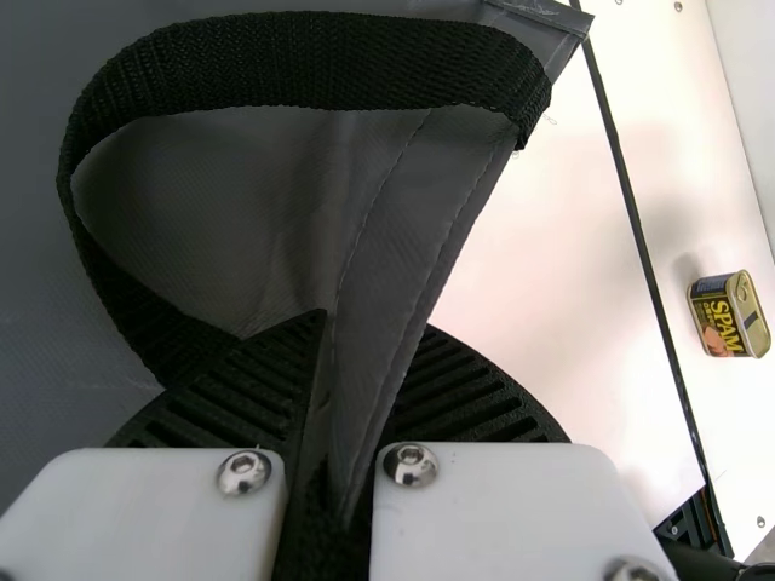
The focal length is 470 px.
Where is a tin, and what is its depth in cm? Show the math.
Location: (733, 329)
Opposite edges: (715, 276), (742, 356)
Apparent span = sqrt((742 - 715)^2 + (356 - 276)^2) = 84 px
Real span: about 9.5 cm
Depth = focal length * real span / apparent span = 470 * 9.5 / 84 = 53.2 cm
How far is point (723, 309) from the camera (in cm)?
52.6
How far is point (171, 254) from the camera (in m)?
0.210
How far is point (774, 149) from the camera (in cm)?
67.0
